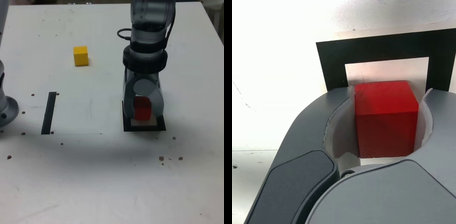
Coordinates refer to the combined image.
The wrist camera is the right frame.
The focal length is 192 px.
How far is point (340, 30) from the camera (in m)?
0.129
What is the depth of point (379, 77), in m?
0.148
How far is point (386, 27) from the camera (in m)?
0.126
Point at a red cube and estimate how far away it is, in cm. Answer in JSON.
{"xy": [387, 118], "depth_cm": 11.5}
